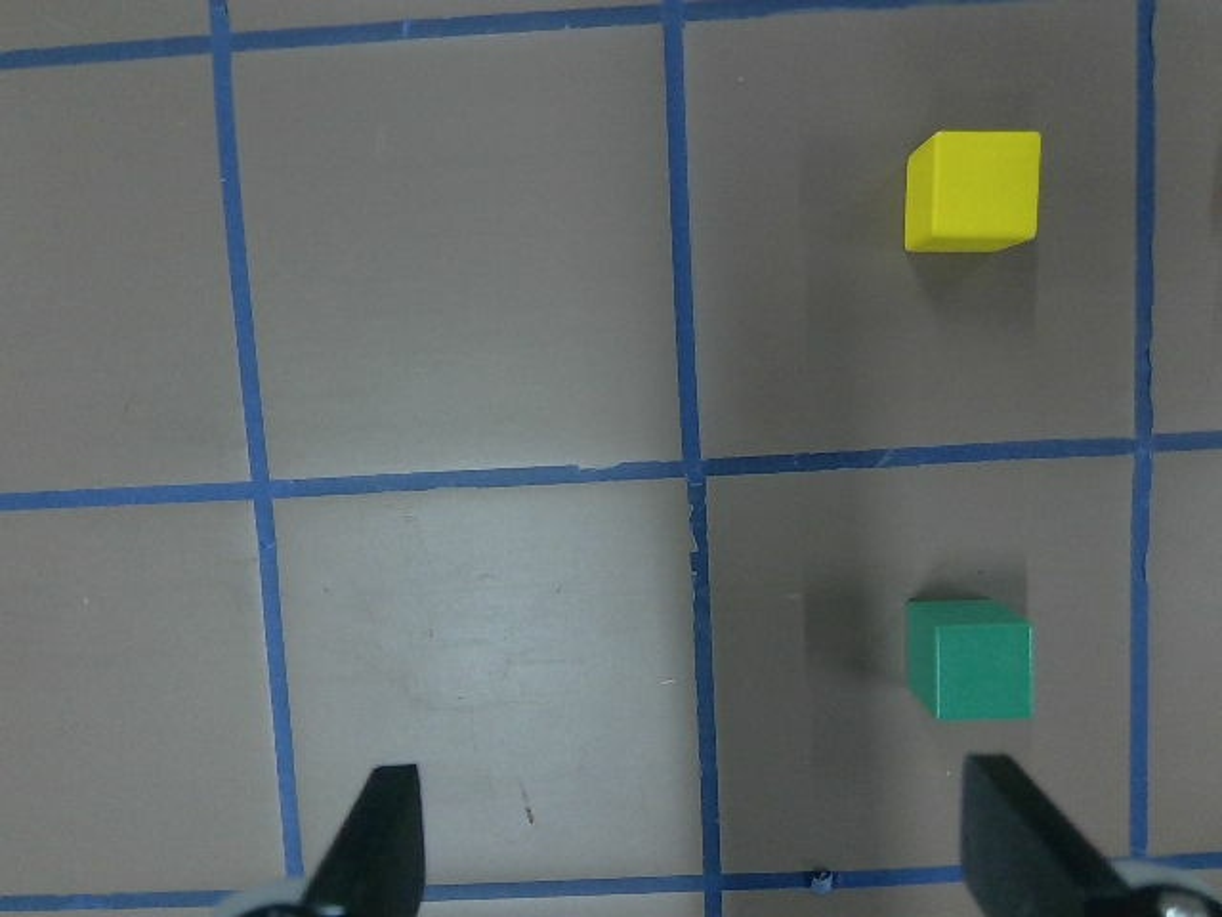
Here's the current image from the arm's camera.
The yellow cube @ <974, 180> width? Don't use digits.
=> Six centimetres
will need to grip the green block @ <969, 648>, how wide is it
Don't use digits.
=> Six centimetres
